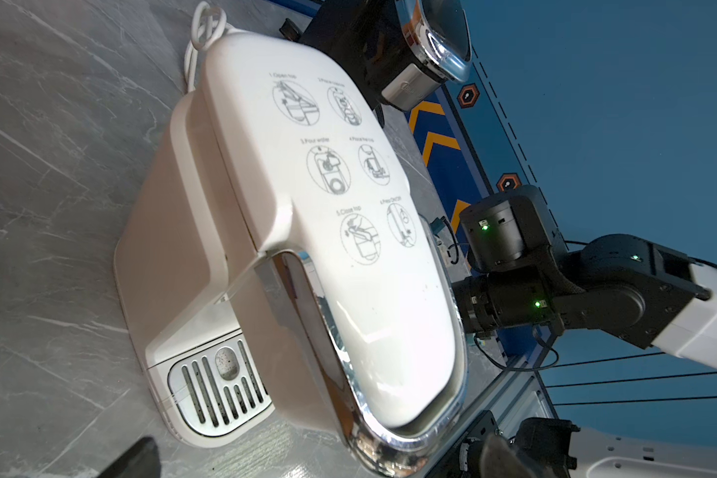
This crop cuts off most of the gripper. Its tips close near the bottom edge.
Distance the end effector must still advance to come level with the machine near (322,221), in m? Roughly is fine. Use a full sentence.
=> Only counting the approach direction, the machine near (322,221) is forward of the fingertip plane by 0.06 m.
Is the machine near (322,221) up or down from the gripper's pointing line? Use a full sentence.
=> For pointing at the machine near (322,221), the required vertical shift in the gripper frame is up.
